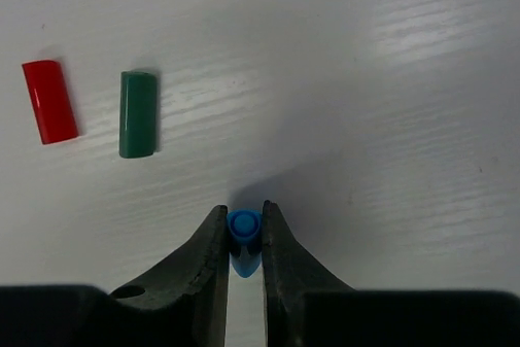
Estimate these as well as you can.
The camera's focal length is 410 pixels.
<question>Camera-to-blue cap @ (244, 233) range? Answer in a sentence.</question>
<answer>I'd estimate 0.128 m.</answer>
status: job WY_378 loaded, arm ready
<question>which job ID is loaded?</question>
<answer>WY_378</answer>
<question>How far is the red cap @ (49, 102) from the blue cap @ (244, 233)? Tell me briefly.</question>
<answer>Straight line: 0.088 m.</answer>
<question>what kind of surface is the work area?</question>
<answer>It's a plain, pale greyish surface with faint streaks of glare.</answer>
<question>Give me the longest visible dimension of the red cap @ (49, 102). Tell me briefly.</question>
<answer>0.031 m, roughly.</answer>
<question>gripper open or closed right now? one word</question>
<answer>Closed</answer>
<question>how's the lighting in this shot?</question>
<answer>dim, with some soft glare</answer>
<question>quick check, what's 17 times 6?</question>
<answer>17 times 6 is 102.</answer>
